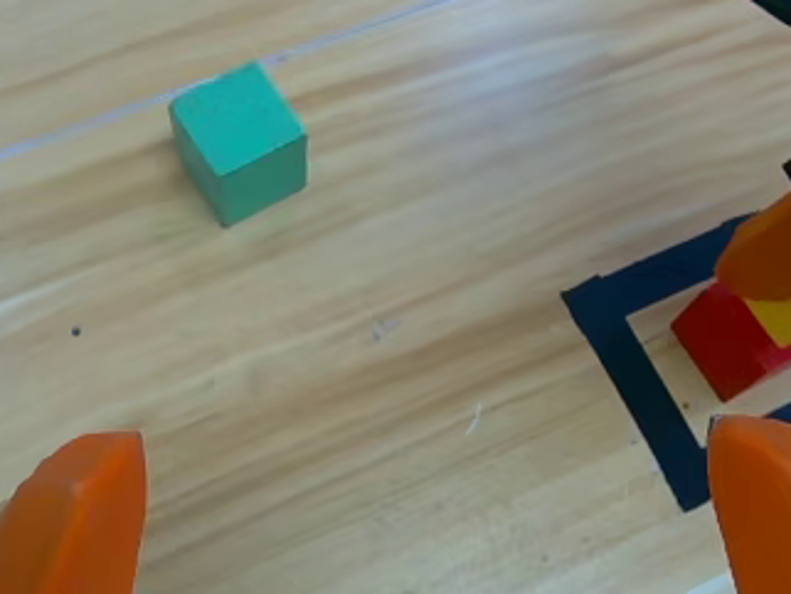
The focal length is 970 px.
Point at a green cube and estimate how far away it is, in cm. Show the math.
Location: (242, 144)
Endpoints: (210, 79), (271, 202)
Span in the image = √((271 - 210)² + (202 - 79)²) = 137 px
Physical span ≈ 5.4 cm
Depth = focal length × physical span / span in the image = 970 × 5.4 / 137 = 38.2 cm
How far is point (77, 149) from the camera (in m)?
0.41
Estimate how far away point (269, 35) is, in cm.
43.8
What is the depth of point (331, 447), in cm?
38.0
